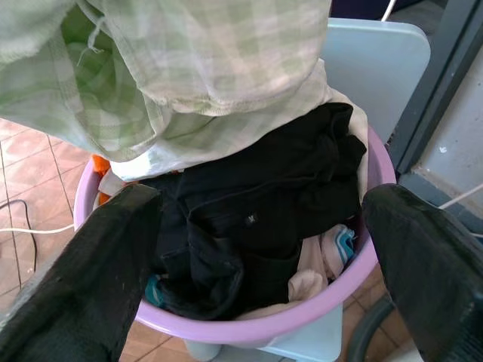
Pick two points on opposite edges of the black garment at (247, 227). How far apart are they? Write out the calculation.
Physical span ≈ 21.1 cm
Opposite edges: (157, 266), (356, 181)
Span in pixels = √((356 - 157)² + (266 - 181)²) = 216 px
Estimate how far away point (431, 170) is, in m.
0.90
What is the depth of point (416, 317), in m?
0.08
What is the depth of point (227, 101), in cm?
16.8
